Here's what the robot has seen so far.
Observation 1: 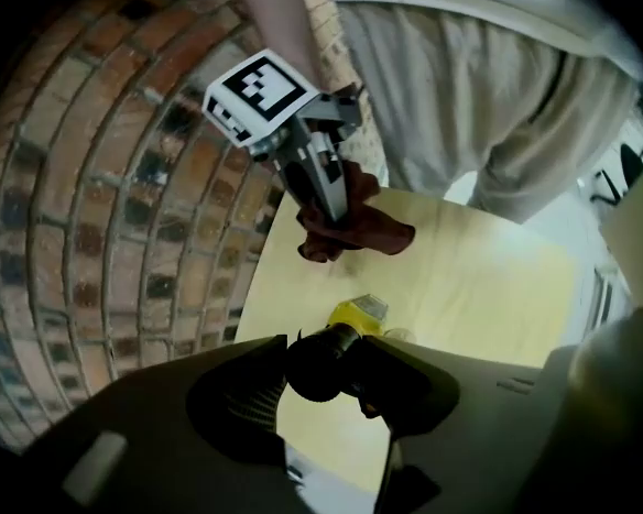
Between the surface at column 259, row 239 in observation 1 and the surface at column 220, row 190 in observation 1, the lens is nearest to the surface at column 220, row 190 in observation 1.
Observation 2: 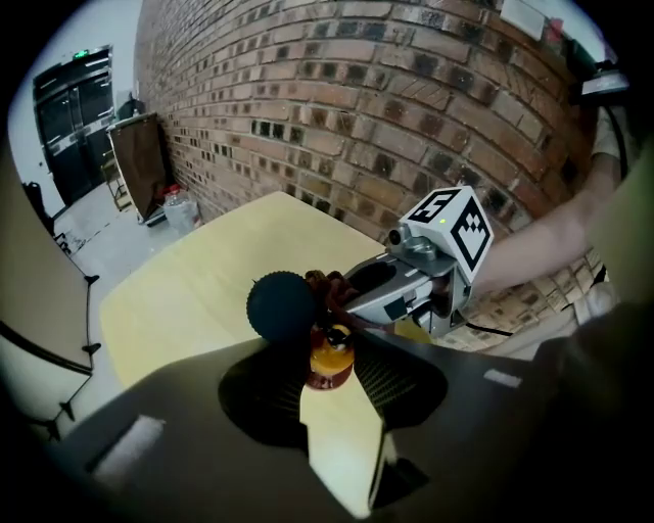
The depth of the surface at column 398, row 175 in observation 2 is 315 millimetres.
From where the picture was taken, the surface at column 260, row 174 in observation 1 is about 313 millimetres away.
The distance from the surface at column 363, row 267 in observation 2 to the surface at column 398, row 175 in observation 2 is 264 millimetres.
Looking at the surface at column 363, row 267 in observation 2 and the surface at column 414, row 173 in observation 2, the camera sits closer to the surface at column 363, row 267 in observation 2.
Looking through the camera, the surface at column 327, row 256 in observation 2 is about 357 millimetres away.
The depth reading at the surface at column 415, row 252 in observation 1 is 240 millimetres.
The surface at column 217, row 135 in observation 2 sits 498 millimetres from the camera.
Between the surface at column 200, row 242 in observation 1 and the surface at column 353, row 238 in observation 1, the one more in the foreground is the surface at column 353, row 238 in observation 1.
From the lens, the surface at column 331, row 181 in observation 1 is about 160 millimetres away.
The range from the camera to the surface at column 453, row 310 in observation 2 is 119 millimetres.
